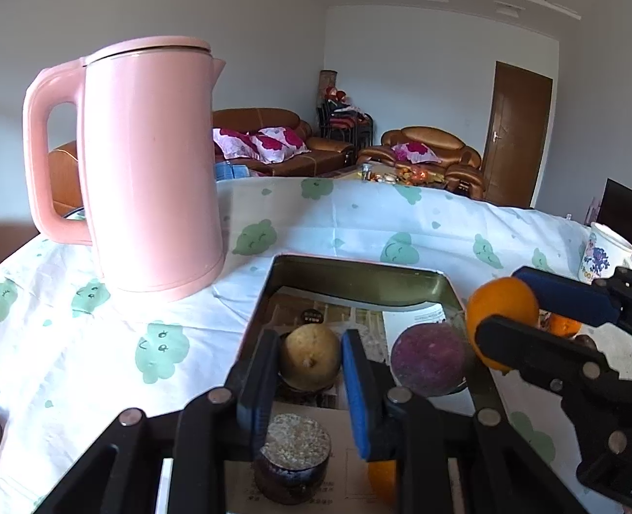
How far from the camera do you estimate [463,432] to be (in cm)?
6.4

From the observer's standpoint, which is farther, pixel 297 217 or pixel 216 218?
pixel 297 217

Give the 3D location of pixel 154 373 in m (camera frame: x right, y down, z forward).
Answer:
(-0.112, 0.080, 0.174)

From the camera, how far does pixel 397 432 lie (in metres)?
0.068

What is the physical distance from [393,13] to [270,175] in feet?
11.373

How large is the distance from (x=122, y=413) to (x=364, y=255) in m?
0.316

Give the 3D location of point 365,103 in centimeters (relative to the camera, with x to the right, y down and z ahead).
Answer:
(74.7, -227.9, 399.2)

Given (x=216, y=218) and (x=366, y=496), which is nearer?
(x=366, y=496)

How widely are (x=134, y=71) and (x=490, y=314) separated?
0.261 meters

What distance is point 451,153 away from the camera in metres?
3.292

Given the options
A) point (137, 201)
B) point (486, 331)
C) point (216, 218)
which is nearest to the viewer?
point (486, 331)

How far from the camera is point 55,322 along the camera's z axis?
191mm

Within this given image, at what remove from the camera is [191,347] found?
202 mm

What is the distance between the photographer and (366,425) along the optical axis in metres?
0.070

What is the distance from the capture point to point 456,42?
9.947ft

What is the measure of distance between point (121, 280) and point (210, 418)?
0.224 meters

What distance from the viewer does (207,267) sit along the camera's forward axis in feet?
0.890

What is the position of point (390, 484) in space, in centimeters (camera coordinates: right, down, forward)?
(3.5, 10.4, 10.4)

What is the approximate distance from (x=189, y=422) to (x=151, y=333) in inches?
6.91

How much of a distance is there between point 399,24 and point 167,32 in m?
3.230

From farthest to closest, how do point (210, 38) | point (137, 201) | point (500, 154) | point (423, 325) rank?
1. point (500, 154)
2. point (210, 38)
3. point (137, 201)
4. point (423, 325)

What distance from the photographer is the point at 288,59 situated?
3.290 metres

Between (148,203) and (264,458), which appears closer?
(264,458)
